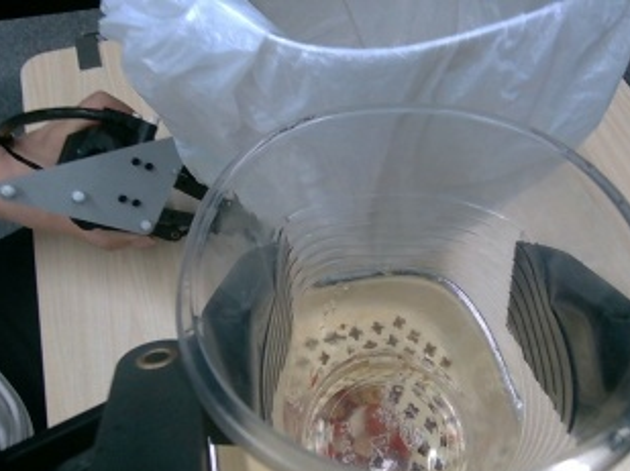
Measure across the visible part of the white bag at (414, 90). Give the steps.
True size ≈ 19.9 cm
Endpoints: (137, 90), (614, 90)
Size in pixels = 614 - 137 = 477 px
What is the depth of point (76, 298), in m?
0.364
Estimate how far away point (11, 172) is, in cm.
29.1
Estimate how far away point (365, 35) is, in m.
0.340
